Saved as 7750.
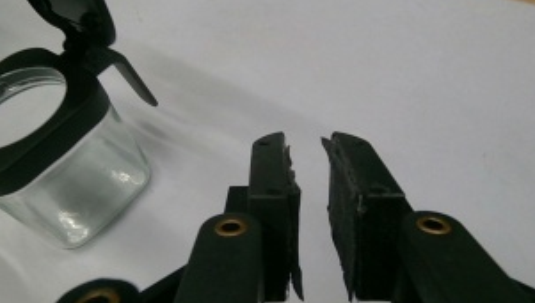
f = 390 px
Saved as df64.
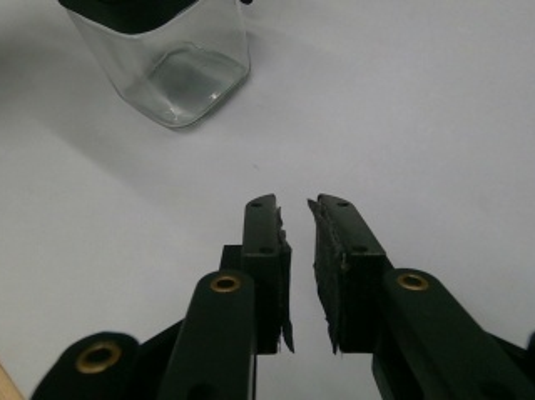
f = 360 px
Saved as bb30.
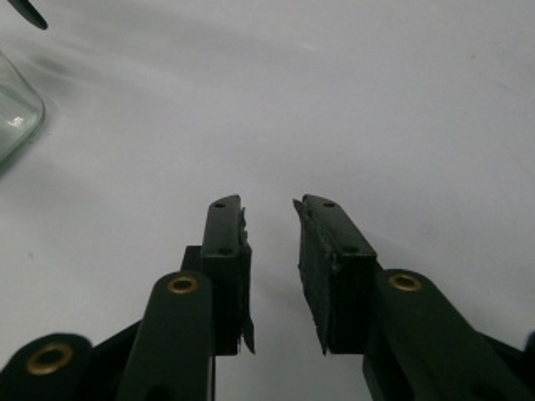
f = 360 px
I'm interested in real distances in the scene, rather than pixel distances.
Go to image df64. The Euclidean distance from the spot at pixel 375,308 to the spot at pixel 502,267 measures 0.114 m.
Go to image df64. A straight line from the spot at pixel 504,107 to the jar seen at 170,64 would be 0.182 m long.
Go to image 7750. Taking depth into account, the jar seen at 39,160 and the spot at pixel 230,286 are 0.154 m apart.
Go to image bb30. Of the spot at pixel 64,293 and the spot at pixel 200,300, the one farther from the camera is the spot at pixel 64,293.
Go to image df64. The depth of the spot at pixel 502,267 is 0.155 m.
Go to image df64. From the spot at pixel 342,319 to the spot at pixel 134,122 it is 0.194 m.
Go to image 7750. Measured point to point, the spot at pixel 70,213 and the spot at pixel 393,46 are 0.256 m apart.
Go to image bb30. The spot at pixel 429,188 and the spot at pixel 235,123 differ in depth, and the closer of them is the spot at pixel 429,188.
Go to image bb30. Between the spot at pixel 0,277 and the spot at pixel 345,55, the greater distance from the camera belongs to the spot at pixel 345,55.
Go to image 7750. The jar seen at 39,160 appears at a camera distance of 0.176 m.
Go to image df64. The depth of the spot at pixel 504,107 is 0.198 m.
